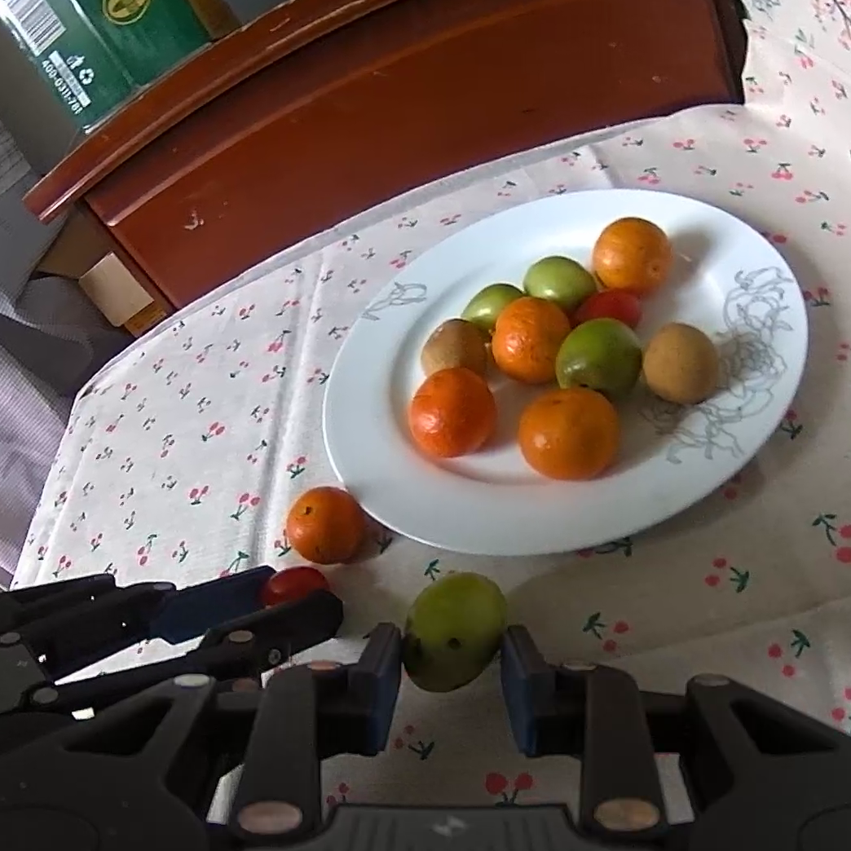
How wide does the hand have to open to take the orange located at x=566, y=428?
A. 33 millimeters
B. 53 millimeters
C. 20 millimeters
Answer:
A. 33 millimeters
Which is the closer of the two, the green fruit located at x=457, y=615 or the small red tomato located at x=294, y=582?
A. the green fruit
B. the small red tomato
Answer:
A. the green fruit
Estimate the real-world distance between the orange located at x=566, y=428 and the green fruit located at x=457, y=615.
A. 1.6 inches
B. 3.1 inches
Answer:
B. 3.1 inches
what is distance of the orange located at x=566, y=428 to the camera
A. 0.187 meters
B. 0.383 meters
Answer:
A. 0.187 meters
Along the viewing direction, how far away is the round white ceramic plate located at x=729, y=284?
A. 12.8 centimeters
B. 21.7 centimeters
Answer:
B. 21.7 centimeters
